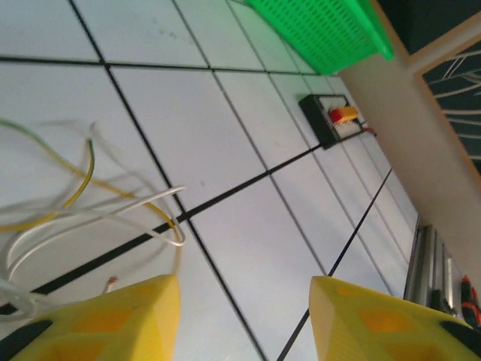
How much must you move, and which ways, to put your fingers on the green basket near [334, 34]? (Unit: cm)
right 12.2, up 7.4, forward 36.4
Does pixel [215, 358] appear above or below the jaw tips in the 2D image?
below
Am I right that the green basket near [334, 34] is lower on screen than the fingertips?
no
